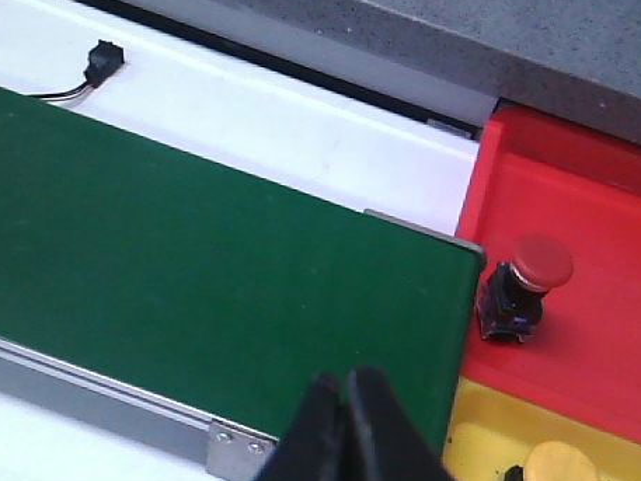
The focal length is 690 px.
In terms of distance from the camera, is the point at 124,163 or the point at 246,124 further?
the point at 246,124

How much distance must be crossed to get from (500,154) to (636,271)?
0.137 m

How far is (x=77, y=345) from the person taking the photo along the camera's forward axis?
13.40 inches

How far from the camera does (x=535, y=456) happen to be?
1.097ft

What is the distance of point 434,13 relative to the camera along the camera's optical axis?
1.676ft

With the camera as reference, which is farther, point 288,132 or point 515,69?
point 288,132

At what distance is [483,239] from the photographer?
0.510 meters

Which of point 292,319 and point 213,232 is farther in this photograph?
point 213,232

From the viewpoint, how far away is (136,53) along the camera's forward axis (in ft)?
1.854

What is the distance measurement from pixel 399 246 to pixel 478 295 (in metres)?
0.098

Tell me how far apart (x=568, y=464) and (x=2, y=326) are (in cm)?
28.1

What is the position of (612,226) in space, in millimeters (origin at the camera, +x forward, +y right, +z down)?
(538, 229, -11)

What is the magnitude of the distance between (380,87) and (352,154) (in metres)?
0.072

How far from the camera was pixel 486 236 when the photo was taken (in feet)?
1.679

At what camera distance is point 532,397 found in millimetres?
401

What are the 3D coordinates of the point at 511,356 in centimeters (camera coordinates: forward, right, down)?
(45.0, 12.5, 7.6)

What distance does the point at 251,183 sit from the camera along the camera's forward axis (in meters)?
0.418
